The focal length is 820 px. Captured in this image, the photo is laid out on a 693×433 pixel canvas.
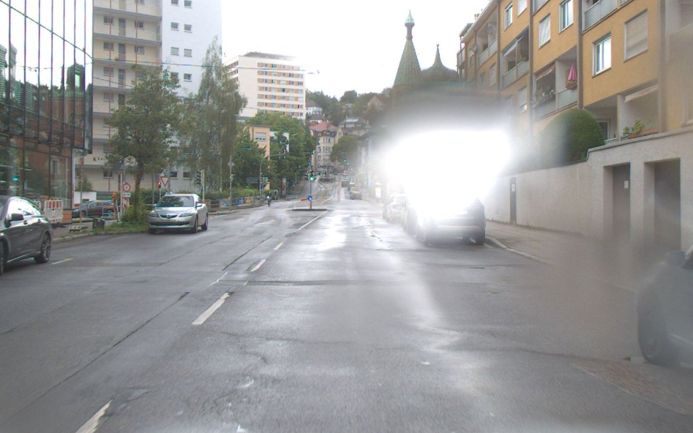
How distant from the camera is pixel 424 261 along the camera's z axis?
18748 mm

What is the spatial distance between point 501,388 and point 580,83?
31.2m

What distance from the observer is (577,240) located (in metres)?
24.1

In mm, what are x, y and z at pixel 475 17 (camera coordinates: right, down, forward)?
(10335, -15189, 65327)

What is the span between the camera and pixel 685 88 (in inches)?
1000

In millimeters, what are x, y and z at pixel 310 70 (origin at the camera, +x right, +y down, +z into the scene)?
(-2452, -9364, 55162)

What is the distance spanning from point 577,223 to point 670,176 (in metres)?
6.68

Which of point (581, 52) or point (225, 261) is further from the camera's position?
point (581, 52)

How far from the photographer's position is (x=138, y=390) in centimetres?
671

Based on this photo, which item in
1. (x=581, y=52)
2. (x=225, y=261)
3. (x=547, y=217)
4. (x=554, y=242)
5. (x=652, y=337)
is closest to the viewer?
(x=652, y=337)

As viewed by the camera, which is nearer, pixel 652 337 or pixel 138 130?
pixel 652 337

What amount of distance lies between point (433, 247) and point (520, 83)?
26.8m

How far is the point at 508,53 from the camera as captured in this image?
48.1 meters

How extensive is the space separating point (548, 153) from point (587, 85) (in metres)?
6.27

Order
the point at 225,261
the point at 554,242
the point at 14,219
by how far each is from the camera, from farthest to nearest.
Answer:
1. the point at 554,242
2. the point at 225,261
3. the point at 14,219

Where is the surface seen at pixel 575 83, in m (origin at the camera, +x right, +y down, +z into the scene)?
(10.40, -5.75, 36.99)

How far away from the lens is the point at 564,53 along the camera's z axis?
3895 centimetres

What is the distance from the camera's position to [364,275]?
15.4 metres

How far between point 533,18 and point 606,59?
39.8ft

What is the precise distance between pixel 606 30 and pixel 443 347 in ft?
90.0

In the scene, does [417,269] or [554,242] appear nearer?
[417,269]

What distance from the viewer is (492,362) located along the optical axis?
785cm

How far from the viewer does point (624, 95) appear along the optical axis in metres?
31.5
